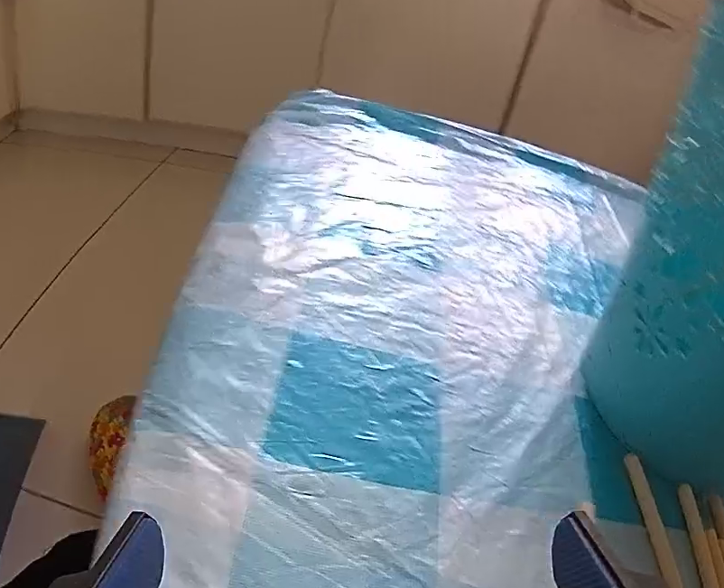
Which object lies further away from the lens, point (215,555) or point (109,294)?
Point (109,294).
point (118,8) further than 90 inches from cam
Nope.
distance from point (109,294) to point (364,445)? A rough figure will do.
29 inches.
please estimate depth for point (422,136)
A rough figure will do.
14 inches.
Give the 3D distance separating point (422,136) and point (215,555). A rough figure will do.
11 inches.
Estimate, in the real 3D scene, the distance from point (663,205) to point (241,107). A rough figure will do.
41 inches.
With point (364,445) as zero, what's the depth of point (241,107)? A rough figure will do.
36 inches.
Quick one: depth of point (663,205)? A rough figure will do.
7 inches.
